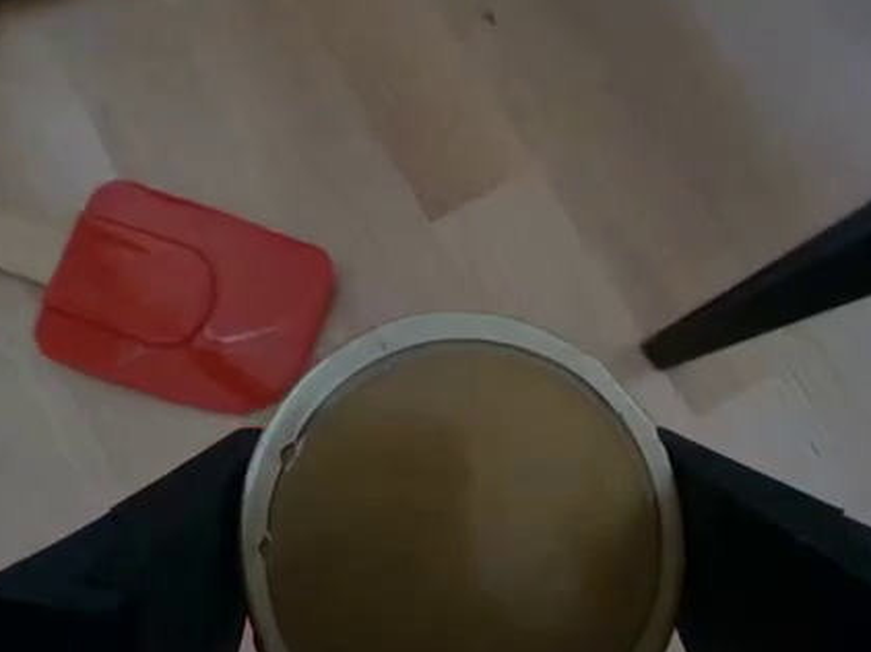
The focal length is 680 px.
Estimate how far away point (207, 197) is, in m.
0.238
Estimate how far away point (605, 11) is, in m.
0.256
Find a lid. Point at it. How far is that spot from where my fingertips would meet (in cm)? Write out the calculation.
Where the fingertips would meet: pixel (453, 451), depth ≈ 10.9 cm
Lid: pixel (461, 529), depth ≈ 8.6 cm
Forward = object depth - fingertip depth = 8.6 - 10.9 = -2.3 cm
Right of the fingertips ≈ -0.1 cm
Down from the fingertips ≈ 0.6 cm
Straight-line distance = √(forward² + right² + down²) = √((-2.3)² + (-0.1)² + 0.6²) = 2.4 cm
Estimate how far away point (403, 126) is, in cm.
24.5
